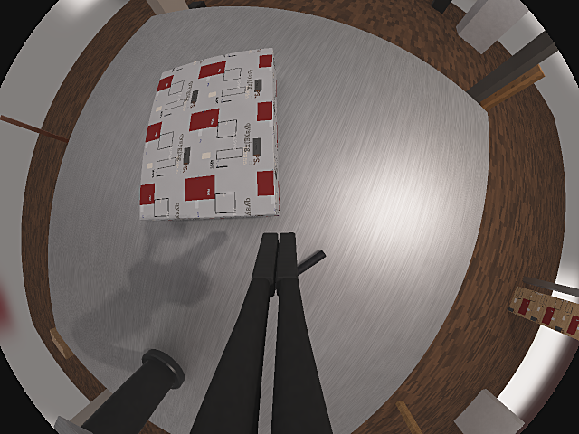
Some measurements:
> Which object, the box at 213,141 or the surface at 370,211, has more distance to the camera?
The surface at 370,211
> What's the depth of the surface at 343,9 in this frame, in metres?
About 0.975m
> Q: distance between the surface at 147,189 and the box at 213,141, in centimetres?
About 9.8cm
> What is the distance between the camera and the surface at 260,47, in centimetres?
About 24.8cm
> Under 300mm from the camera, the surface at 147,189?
Yes
